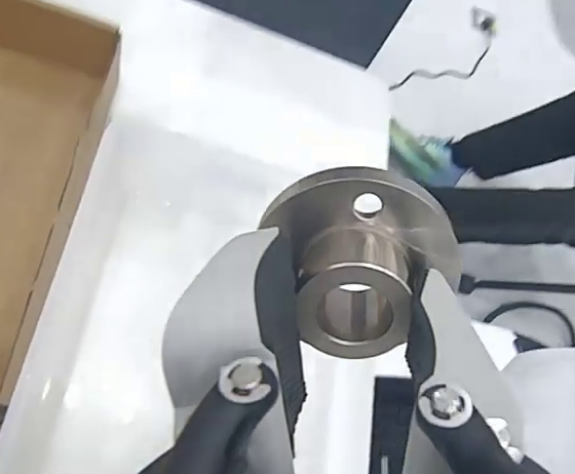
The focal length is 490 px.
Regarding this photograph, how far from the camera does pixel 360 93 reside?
1.968ft

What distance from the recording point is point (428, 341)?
107 millimetres

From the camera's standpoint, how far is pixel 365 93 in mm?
602

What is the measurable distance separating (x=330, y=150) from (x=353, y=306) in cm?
43.0

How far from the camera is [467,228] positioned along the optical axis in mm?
1178

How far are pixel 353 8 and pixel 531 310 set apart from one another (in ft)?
3.294

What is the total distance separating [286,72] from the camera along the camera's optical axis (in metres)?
0.579

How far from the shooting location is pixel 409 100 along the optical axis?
164.1 centimetres

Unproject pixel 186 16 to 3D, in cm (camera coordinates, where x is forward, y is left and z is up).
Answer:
(56.3, 10.8, 23.7)

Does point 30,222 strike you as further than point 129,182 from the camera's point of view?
No

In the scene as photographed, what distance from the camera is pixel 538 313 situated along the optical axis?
1438 millimetres

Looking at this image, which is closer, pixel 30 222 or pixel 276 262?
pixel 276 262

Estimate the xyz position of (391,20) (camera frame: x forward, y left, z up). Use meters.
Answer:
(1.276, -0.267, 0.554)

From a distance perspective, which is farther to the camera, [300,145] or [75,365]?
[300,145]

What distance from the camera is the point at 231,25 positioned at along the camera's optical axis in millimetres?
578

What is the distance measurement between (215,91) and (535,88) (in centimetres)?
179.8

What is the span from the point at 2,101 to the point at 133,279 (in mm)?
195
